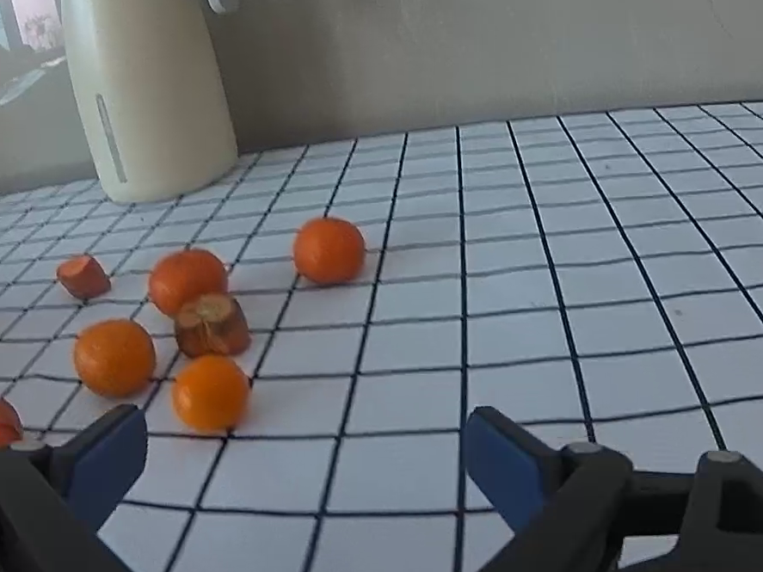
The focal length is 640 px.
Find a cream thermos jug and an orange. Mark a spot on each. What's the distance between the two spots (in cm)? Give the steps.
Cream thermos jug: pixel (138, 46), depth ≈ 49.4 cm
Orange: pixel (210, 388), depth ≈ 24.9 cm
Offset across the image ≈ 24.9 cm
Depth offset = 49.4 − 24.9 = 24.5 cm
Distance = √(offset across the image² + depth offset²) = √(24.9² + 24.5²) = 34.9 cm
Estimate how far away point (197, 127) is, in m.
0.54
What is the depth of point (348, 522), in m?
0.20
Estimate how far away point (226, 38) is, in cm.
60.8
